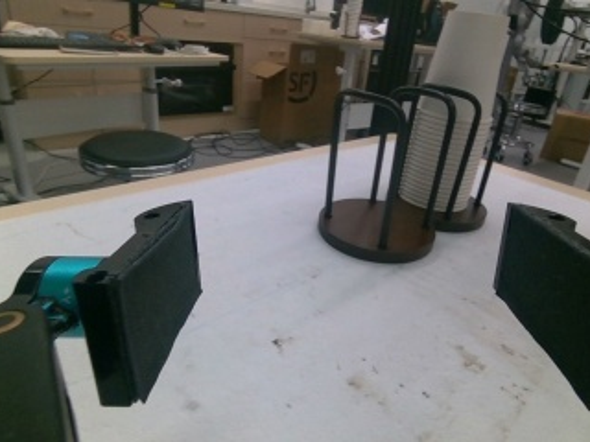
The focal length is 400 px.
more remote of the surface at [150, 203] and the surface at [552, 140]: The surface at [552, 140].
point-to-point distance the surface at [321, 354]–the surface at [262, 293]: 0.067 m.
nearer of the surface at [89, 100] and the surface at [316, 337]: The surface at [316, 337].
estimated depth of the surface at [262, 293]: 0.281 m.
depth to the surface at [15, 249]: 0.304 m.
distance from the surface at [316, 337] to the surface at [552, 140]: 3.722 m.
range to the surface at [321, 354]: 0.233 m.
